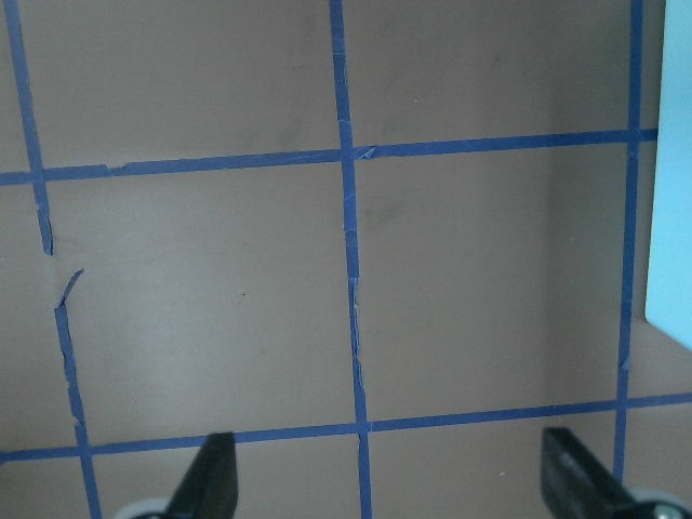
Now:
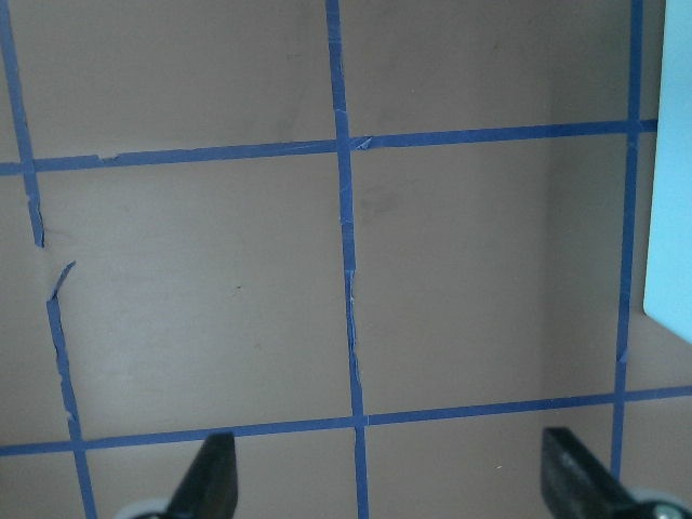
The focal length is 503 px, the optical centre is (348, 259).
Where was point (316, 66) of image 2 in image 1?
[320, 77]
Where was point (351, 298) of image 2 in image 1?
[355, 306]
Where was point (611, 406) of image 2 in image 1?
[613, 412]
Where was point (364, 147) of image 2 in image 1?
[368, 156]
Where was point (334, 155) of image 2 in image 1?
[338, 164]
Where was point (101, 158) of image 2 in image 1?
[109, 167]
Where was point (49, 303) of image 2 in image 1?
[57, 310]
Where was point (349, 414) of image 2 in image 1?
[353, 420]
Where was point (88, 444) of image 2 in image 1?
[94, 450]
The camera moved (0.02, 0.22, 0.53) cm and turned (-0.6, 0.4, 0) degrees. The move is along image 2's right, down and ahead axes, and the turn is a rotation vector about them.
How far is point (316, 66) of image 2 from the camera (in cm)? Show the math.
Same point in image 1: (320, 77)
Lens distortion: small
With the camera's turn undone = (320, 77) rotated by (0.6, -0.4, 0) degrees = (316, 71)
Parallax in y = 71 - 66 = 5 px, too small to triangulate
Depth: about 38.8 cm
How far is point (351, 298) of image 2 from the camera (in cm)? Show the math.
Same point in image 1: (355, 306)
Lens distortion: small
With the camera's turn undone = (355, 306) rotated by (0.6, -0.4, 0) degrees = (351, 301)
Parallax in y = 301 - 298 = 3 px, too small to triangulate
Depth: about 42.9 cm
